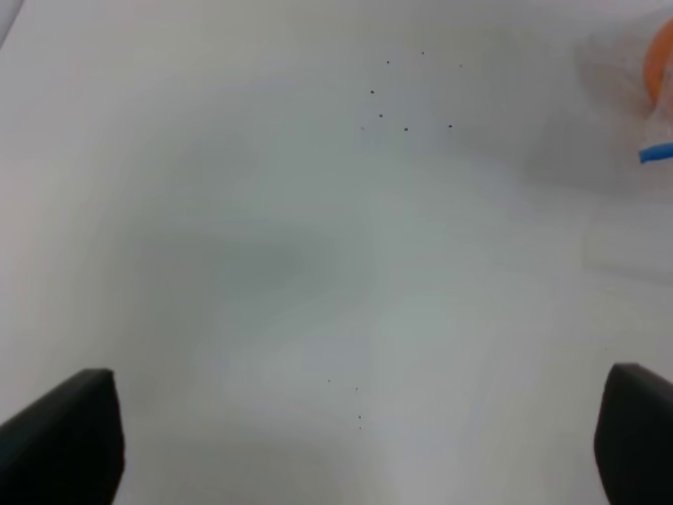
Prompt: How long would a straight line from the surface at [321, 277] to the surface at [359, 411] be? I need it in inches. Tell me briefly.
Response: Close to 3.9 inches.

Prompt: So how far away from us is the surface at [321, 277] in this picture? I need it in inches. Tell me briefly.
Response: It's about 17.4 inches away.

Prompt: From the camera, how far is the surface at [89, 262]? I need it in inches. Tell me briefly.
Response: Somewhere near 17.5 inches.

Prompt: nearer the camera? the surface at [359, 411] or the surface at [544, 198]
Tell me briefly.
Response: the surface at [359, 411]

